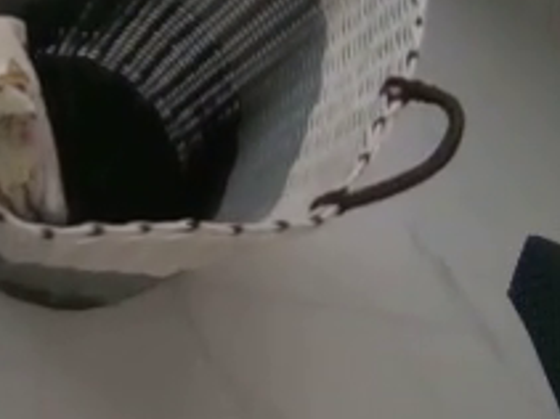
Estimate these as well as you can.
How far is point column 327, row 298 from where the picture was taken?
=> 1.260 m
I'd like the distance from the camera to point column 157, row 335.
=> 1.108 m
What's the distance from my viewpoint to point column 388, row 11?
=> 0.866 m
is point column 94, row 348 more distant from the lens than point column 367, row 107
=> Yes
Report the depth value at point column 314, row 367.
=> 1.217 m
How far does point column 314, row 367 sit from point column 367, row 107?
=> 0.515 m
